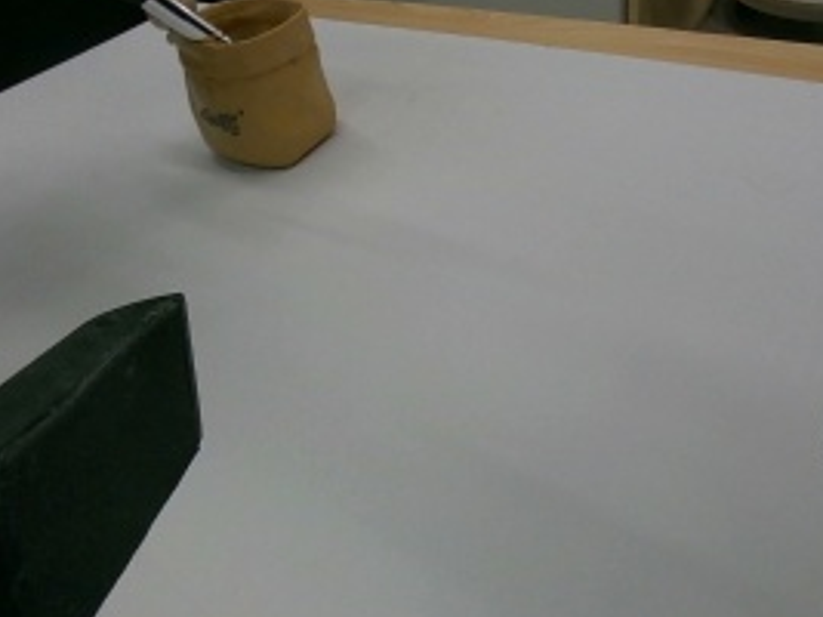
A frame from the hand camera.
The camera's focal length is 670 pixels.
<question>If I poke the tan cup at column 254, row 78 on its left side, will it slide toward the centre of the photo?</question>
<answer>yes</answer>
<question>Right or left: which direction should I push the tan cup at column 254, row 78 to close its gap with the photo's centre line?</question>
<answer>right</answer>
